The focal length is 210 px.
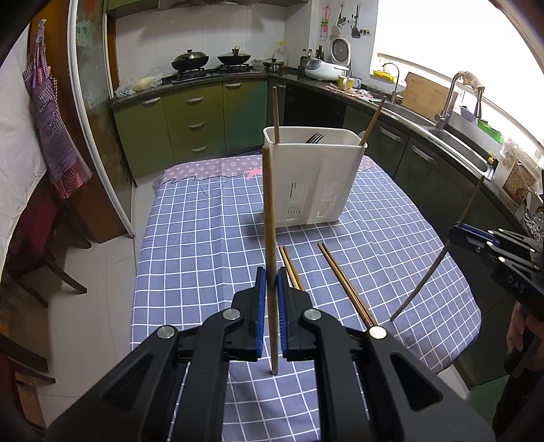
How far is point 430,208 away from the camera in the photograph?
2.347ft

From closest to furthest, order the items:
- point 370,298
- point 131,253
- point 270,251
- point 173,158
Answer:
1. point 270,251
2. point 370,298
3. point 131,253
4. point 173,158

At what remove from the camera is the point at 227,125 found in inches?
64.27

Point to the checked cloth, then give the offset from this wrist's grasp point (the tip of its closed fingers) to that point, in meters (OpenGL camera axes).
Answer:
[204, 238], offset (-0.109, 0.009, -0.208)

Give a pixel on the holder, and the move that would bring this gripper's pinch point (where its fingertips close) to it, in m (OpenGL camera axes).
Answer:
(315, 177), offset (0.065, 0.100, -0.159)

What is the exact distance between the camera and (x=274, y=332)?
0.128 metres

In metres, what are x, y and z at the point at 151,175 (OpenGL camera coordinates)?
(-1.039, 0.416, -1.596)

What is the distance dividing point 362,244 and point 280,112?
150.5 cm

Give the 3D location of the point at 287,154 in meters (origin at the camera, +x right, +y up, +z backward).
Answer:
(0.022, 0.086, -0.254)

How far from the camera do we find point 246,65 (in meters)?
1.498

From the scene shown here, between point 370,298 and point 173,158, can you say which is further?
point 173,158

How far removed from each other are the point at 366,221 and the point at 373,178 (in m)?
0.182

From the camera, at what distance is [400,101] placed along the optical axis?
1015 mm

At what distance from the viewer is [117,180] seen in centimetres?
111.4

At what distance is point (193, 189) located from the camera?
0.429 meters

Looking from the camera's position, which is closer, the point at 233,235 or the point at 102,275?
the point at 233,235

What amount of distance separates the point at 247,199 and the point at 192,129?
4.685 feet

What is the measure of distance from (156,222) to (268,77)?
64.63 inches

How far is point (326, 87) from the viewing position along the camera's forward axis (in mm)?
1064
